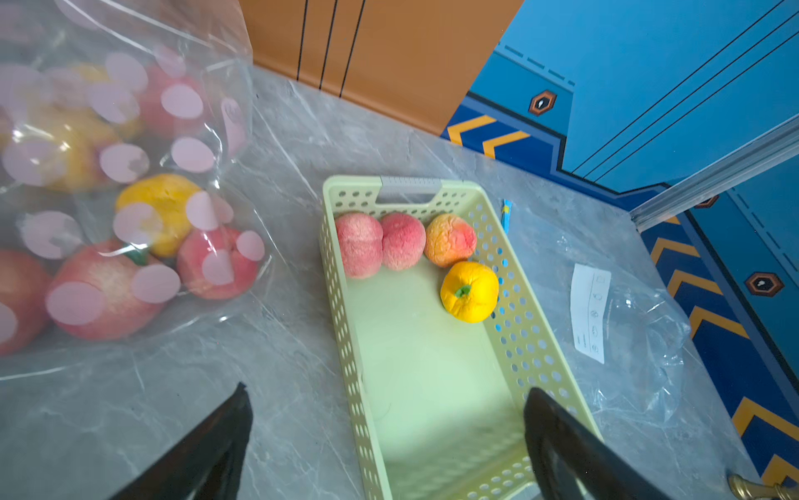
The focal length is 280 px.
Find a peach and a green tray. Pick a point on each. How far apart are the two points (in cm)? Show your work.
Peach: at (450, 245), depth ~ 33.4 cm
Green tray: at (439, 377), depth ~ 30.7 cm
Offset in the image plane ~ 13.7 cm
Depth offset = 33.4 - 30.7 = 2.7 cm
Distance = sqrt(offset in the image plane**2 + depth offset**2) = sqrt(13.7**2 + 2.7**2) = 14.0 cm
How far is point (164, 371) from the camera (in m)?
0.23
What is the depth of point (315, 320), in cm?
28.8
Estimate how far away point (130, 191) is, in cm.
19.1
